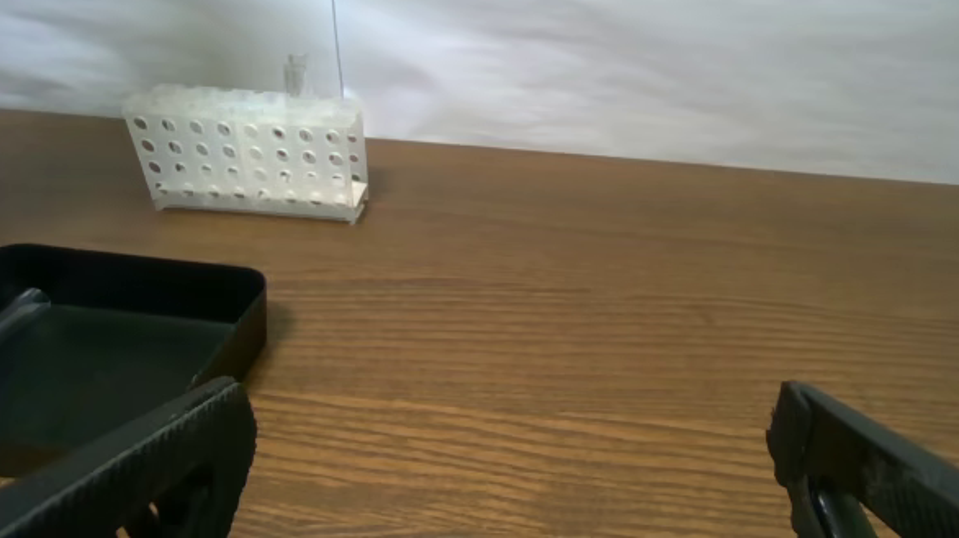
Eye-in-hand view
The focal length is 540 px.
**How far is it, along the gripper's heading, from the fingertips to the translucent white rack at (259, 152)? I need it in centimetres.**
34.9 cm

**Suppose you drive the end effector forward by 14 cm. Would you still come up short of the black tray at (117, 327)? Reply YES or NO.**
YES

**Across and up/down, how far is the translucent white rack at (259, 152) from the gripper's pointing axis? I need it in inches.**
Left 8.4 in, down 2.6 in

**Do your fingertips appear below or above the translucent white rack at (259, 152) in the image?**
Below

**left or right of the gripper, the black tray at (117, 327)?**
Left

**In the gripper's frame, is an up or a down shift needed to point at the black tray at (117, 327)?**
Down

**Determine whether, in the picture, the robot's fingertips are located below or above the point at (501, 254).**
Below

